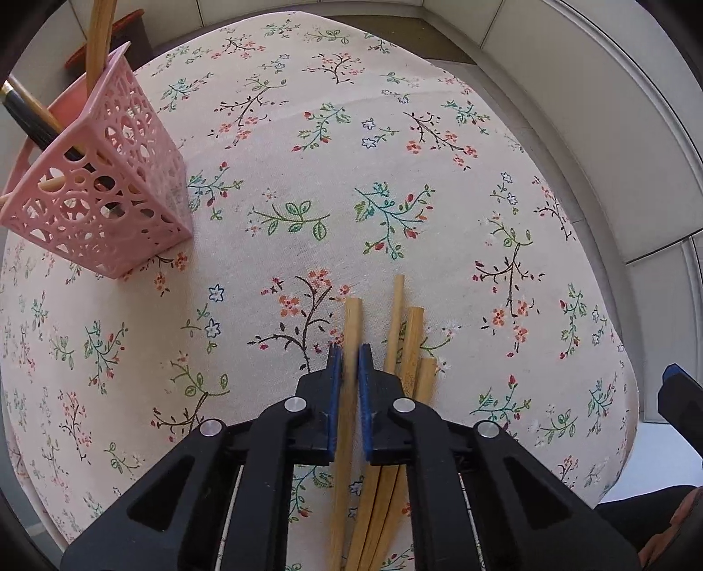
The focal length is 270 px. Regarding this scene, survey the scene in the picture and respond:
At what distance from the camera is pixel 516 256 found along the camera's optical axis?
14.6 centimetres

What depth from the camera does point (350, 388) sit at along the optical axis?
0.12 meters

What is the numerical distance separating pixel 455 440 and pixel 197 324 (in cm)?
12.6

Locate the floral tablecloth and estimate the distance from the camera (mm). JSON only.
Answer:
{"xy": [307, 153], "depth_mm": 150}

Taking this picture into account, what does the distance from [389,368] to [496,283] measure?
3.12 inches

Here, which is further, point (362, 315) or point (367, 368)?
point (362, 315)

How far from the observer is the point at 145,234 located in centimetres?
10.8

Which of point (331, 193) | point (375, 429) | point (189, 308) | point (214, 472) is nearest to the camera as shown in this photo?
point (214, 472)

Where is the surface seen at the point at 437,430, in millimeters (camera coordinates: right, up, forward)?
(24, -40, 66)

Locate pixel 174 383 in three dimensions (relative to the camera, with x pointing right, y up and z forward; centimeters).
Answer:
(-9.4, -5.1, 11.4)

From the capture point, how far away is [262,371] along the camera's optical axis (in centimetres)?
12.1

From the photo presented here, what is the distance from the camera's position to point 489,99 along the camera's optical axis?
551mm

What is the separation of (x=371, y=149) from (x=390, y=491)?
195 millimetres

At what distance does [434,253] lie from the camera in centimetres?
14.1

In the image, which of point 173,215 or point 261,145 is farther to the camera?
point 261,145

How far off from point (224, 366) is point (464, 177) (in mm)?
179

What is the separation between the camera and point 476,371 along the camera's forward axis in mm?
129

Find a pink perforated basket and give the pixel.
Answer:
(100, 211)

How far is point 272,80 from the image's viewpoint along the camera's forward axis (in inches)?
6.52
